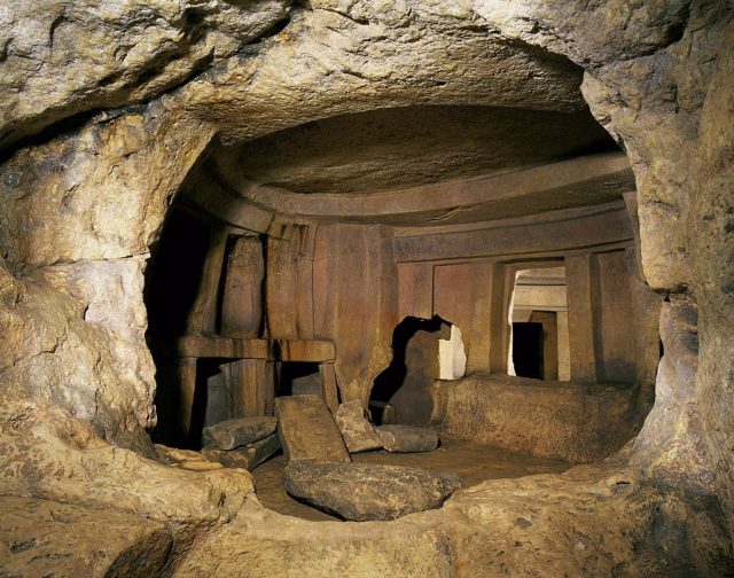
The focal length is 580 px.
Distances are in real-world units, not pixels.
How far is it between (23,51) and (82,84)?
0.24m

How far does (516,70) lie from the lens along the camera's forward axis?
2.46 meters

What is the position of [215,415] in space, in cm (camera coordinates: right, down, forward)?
(-125, 105, 482)

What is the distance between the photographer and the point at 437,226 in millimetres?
5352

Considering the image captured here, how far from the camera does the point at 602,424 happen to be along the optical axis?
4270 mm

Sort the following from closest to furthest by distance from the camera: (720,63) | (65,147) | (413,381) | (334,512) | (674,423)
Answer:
(720,63), (674,423), (65,147), (334,512), (413,381)

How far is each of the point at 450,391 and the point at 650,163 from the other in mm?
3355

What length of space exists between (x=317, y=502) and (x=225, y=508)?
1.04m

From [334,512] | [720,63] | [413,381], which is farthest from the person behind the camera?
[413,381]

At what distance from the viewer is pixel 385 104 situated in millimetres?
2736

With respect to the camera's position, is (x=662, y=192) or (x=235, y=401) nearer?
(x=662, y=192)

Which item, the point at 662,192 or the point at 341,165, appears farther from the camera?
the point at 341,165

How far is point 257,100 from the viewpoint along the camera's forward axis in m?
2.64

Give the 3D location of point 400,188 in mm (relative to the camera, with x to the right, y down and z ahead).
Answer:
(287, -851, 4953)

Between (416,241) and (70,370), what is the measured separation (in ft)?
12.0

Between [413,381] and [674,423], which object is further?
[413,381]

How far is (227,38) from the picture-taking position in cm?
226

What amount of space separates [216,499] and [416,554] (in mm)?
756

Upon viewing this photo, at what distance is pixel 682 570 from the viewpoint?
1815 mm

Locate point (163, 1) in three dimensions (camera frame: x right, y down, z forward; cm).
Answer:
(-69, -97, 198)

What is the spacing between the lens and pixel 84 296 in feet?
8.45

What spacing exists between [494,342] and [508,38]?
3508 millimetres

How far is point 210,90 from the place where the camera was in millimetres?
2537
